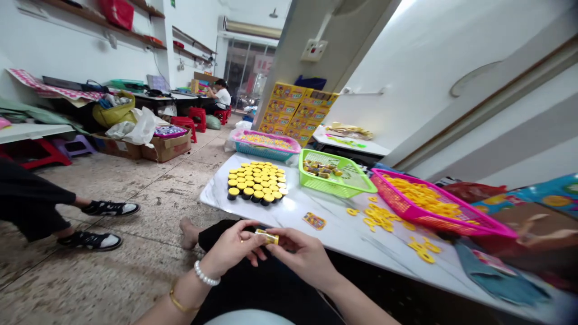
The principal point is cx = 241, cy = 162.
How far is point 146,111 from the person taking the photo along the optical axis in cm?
123.1

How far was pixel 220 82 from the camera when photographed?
290.5cm

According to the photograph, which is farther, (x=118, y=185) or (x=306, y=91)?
(x=118, y=185)

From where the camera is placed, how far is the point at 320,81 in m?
0.717

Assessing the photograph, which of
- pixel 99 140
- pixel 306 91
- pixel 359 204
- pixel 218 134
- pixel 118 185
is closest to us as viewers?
pixel 359 204

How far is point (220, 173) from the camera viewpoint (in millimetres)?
551

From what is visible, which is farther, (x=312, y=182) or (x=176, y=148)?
(x=176, y=148)

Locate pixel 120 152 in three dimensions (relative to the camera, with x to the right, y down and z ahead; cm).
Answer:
(-130.4, -14.1, 152.3)

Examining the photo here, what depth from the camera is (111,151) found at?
60.20 inches

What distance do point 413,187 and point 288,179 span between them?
1.977ft

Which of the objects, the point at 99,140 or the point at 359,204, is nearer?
the point at 359,204

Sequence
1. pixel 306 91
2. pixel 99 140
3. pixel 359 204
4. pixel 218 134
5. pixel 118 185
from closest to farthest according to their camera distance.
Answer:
pixel 359 204 < pixel 306 91 < pixel 118 185 < pixel 99 140 < pixel 218 134

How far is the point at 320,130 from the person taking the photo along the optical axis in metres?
1.444

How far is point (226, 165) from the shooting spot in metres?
0.604

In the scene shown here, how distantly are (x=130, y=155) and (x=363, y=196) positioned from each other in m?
1.996

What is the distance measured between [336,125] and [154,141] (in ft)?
7.276

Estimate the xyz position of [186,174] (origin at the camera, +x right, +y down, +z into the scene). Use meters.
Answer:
(-0.589, 0.167, 1.538)

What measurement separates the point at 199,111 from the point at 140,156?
55.40 inches

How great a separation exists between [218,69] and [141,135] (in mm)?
3964

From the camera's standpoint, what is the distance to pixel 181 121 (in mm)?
1883

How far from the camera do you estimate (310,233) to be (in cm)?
37.7

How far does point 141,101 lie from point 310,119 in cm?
209.8

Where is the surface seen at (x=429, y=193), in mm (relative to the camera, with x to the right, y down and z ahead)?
(837, 180, 624)
